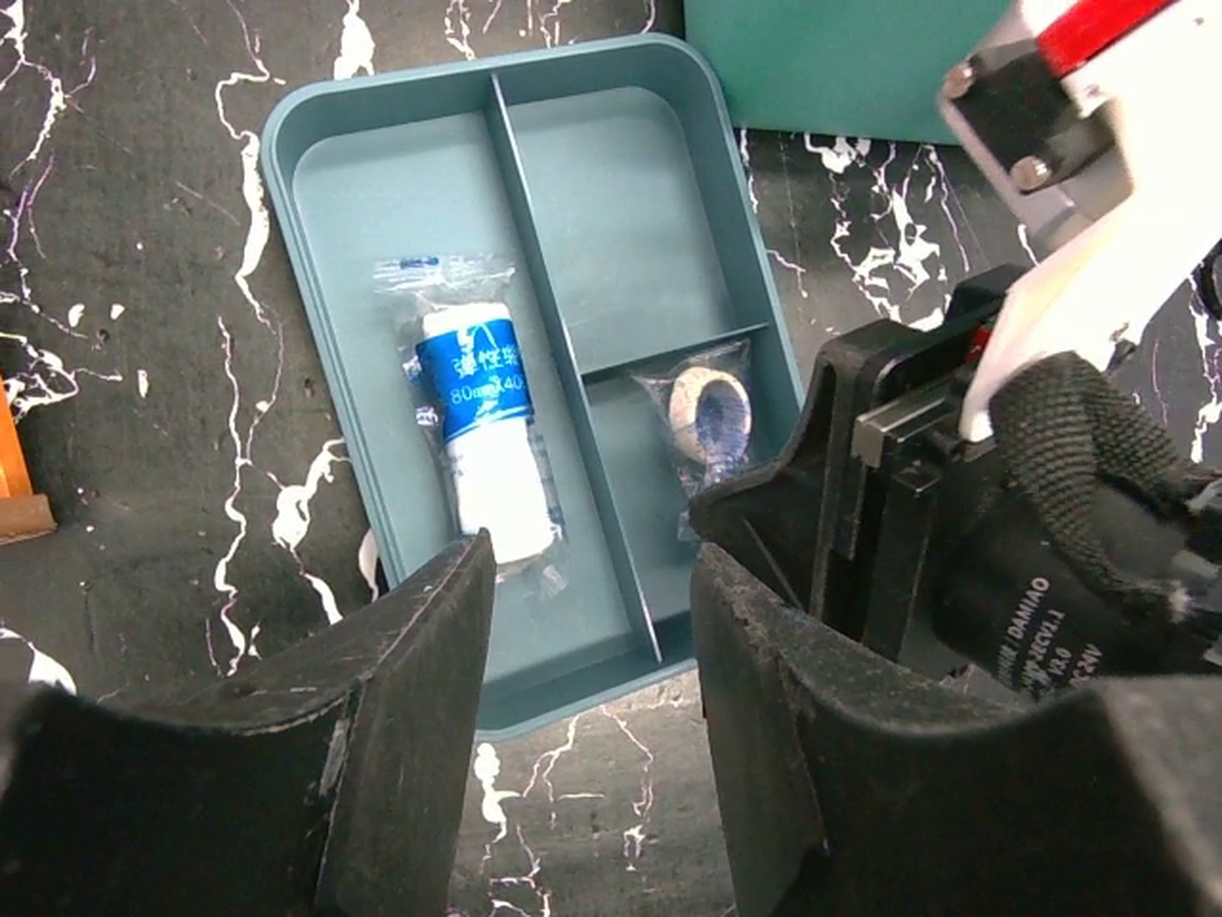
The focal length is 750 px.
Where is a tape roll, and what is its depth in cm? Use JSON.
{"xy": [711, 405], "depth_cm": 27.1}
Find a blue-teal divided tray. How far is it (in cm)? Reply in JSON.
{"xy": [583, 161], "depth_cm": 27.7}
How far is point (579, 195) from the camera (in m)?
0.276
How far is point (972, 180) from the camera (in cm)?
32.2
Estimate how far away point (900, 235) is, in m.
0.312
